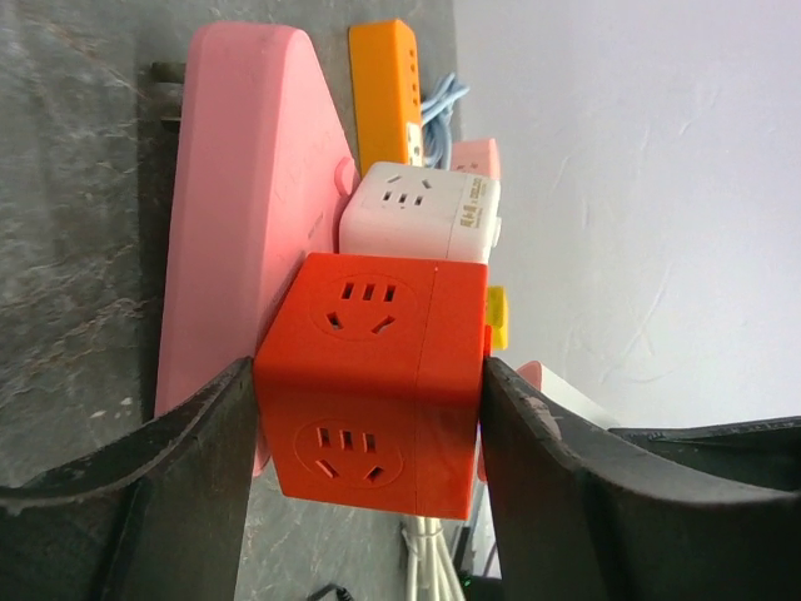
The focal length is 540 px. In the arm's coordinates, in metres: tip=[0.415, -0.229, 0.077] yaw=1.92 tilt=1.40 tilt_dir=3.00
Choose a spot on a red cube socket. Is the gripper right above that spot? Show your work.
Red cube socket: pixel (373, 351)
Where the gripper would land: (167, 374)
Offset right in the picture ≈ -0.011 m, ignoring height (the point only appears right of the landing spot because of the viewpoint)
Offset up in the picture ≈ 0.004 m
Picture right, in the arm's axes = (cos(yaw), sin(yaw)) = (cos(1.92), sin(1.92)) = (-0.342, 0.940)
Picture up, in the arm's axes = (-sin(yaw), cos(yaw)) = (-0.940, -0.342)
Move = offset right × picture right + offset up × picture up = -0.011 × (-0.342, 0.940) + 0.004 × (-0.940, -0.342) = (0.000, -0.012) m
Target = tip + move = (0.415, -0.229) + (0.000, -0.012) = (0.415, -0.241) m
Distance to move = √(0.000² + (-0.012)²) = 0.012 m
Lined up (within 0.02 m)? 0.012 < 0.02, so yes
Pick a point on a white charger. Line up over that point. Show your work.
White charger: pixel (421, 209)
Where the gripper would land: (167, 374)
Offset right in the picture ≈ 0.053 m
Offset up in the picture ≈ 0.063 m
Picture right, in the arm's axes = (cos(yaw), sin(yaw)) = (cos(1.92), sin(1.92)) = (-0.342, 0.940)
Picture up, in the arm's axes = (-sin(yaw), cos(yaw)) = (-0.940, -0.342)
Move = offset right × picture right + offset up × picture up = 0.053 × (-0.342, 0.940) + 0.063 × (-0.940, -0.342) = (-0.077, 0.028) m
Target = tip + move = (0.415, -0.229) + (-0.077, 0.028) = (0.338, -0.201) m
Distance to move = √((-0.077)² + 0.028²) = 0.082 m
Lined up before moving (within 0.02 m)? 0.082 ≥ 0.02, so no
